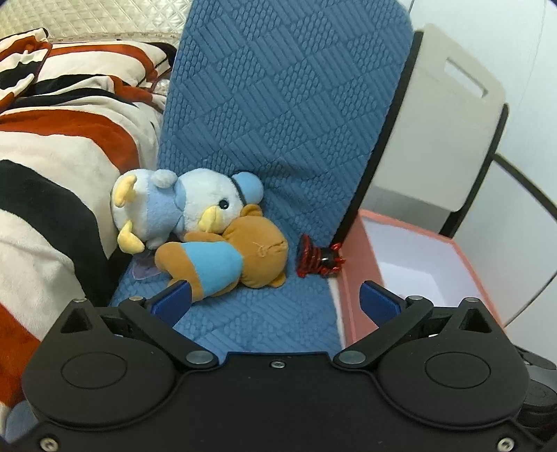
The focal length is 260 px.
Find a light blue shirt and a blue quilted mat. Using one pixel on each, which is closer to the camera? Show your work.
Light blue shirt: pixel (226, 261), depth ≈ 36.3 cm
Blue quilted mat: pixel (278, 121), depth ≈ 40.1 cm
Compare the depths: 36.3 < 40.1
Closer to the camera: light blue shirt
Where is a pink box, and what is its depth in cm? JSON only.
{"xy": [358, 271], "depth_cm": 43.5}
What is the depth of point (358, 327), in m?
0.375
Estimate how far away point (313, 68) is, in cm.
35.6
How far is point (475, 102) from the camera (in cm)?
39.5
